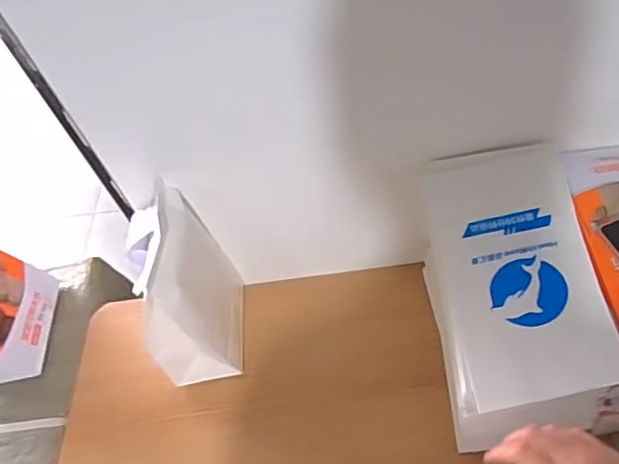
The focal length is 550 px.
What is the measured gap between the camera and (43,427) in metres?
0.77

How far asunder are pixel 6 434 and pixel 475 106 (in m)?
0.72

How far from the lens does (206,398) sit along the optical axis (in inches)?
29.12

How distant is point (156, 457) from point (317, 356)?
0.23 metres

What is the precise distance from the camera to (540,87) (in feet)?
1.92

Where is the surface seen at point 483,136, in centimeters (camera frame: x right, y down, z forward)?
(20.3, -11.0, 61.0)

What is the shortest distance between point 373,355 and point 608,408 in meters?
0.31

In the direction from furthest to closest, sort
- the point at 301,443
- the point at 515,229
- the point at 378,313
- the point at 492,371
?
the point at 378,313 → the point at 301,443 → the point at 515,229 → the point at 492,371

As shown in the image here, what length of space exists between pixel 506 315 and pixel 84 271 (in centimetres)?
66.6

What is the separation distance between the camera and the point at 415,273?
32.34 inches

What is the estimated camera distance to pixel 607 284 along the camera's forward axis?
0.52 meters

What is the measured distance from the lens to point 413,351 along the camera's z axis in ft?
2.43

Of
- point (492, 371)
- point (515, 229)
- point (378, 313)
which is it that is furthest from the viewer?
point (378, 313)

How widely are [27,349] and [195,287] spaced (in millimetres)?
304

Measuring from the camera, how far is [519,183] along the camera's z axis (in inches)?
23.53

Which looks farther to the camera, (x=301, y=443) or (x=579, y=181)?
(x=301, y=443)

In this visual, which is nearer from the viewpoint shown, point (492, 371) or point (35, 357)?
point (492, 371)

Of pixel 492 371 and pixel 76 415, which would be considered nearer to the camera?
pixel 492 371

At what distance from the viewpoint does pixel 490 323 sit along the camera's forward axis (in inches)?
20.77

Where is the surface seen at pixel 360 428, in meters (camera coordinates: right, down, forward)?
(0.070, 0.250, 0.696)

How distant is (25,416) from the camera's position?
79.0 centimetres

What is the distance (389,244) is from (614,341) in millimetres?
340

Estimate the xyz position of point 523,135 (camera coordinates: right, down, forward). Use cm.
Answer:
(24.8, -11.2, 60.0)
